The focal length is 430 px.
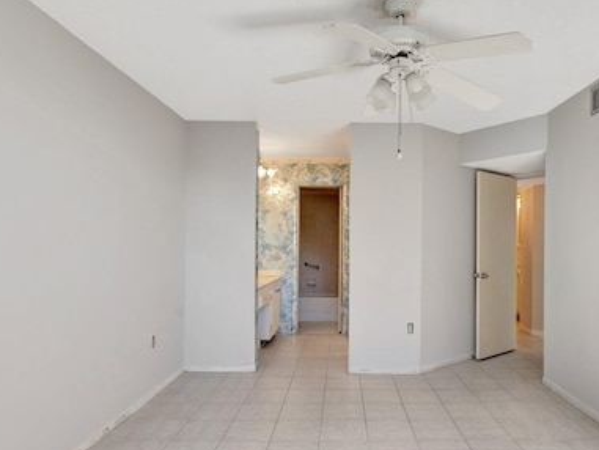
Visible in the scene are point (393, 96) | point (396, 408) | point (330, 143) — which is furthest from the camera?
point (330, 143)

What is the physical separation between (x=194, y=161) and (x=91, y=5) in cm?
208

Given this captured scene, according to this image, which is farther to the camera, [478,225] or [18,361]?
[478,225]

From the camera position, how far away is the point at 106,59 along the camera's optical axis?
2990mm

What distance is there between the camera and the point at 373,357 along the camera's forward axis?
404cm

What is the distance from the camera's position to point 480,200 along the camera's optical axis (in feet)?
14.4

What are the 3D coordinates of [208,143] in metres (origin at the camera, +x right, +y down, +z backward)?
(-0.84, -0.76, -4.35)

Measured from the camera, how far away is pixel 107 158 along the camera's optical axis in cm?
302

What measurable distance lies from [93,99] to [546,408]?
12.4 ft

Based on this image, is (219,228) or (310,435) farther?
(219,228)

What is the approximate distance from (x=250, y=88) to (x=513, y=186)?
3196 mm

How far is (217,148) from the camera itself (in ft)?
14.2

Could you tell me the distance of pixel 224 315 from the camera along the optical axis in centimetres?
422

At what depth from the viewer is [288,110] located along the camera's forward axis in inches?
153

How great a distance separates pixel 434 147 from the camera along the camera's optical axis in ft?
13.8

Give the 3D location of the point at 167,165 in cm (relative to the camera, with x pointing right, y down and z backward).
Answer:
(-111, -50, -395)

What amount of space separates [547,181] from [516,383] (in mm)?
1831

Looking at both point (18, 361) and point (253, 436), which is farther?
point (253, 436)

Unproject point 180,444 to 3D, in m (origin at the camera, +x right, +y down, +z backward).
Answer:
(-0.73, 1.37, -2.69)

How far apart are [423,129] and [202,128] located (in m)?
2.15

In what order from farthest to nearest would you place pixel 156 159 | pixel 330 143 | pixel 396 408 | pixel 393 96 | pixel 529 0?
pixel 330 143
pixel 156 159
pixel 396 408
pixel 393 96
pixel 529 0

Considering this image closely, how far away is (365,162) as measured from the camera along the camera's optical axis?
13.6ft

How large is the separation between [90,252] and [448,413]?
105 inches
